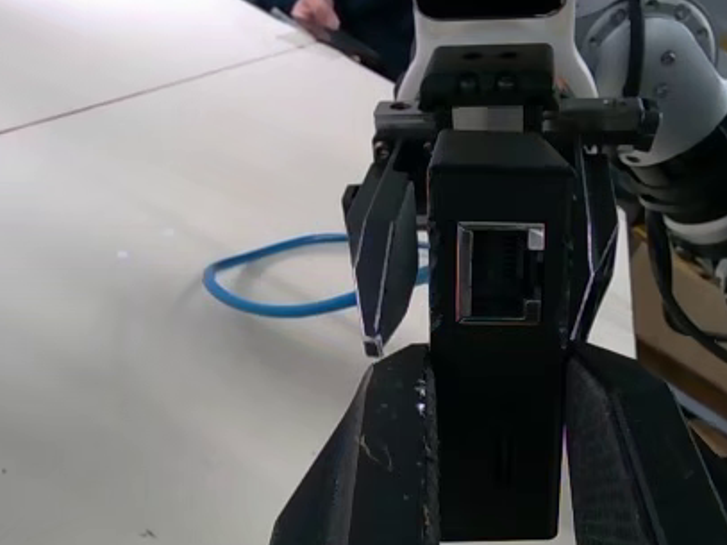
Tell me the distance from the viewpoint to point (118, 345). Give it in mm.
It's about 280 mm away.
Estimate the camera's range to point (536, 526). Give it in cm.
9.8 cm from the camera.
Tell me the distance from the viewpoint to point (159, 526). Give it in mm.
Looks like 223 mm.
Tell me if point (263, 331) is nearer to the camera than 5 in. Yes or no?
no
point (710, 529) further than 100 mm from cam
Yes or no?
no
